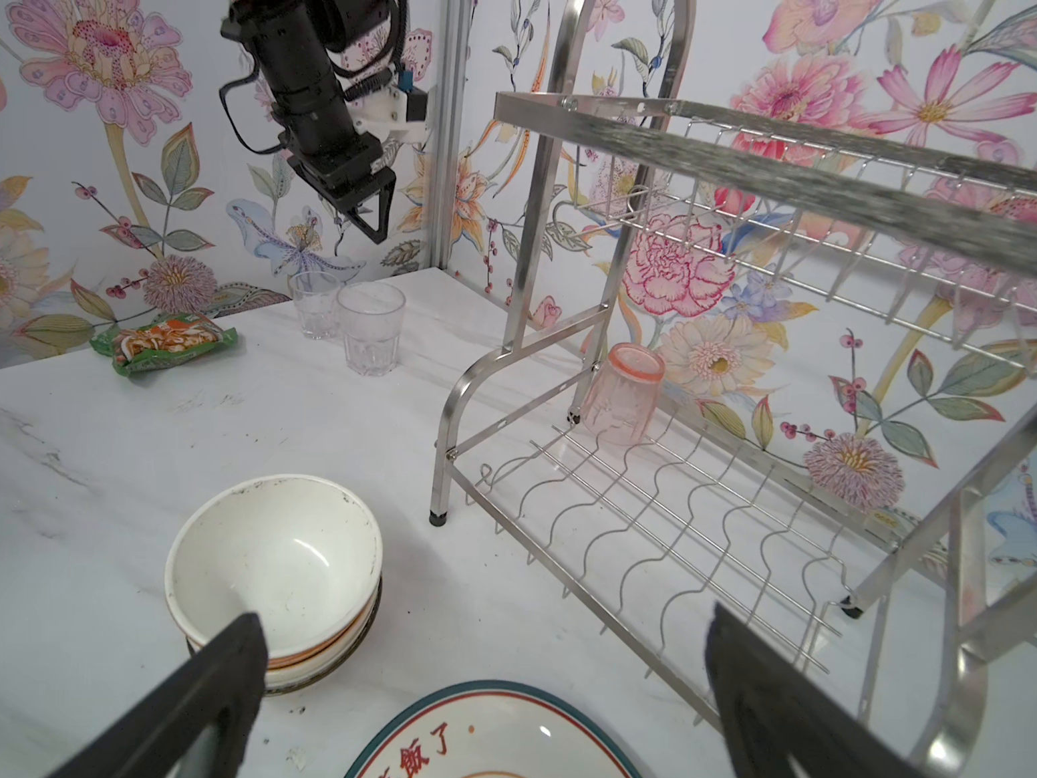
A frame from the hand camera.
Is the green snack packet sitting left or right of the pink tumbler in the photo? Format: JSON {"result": "left"}
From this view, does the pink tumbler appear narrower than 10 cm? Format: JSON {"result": true}
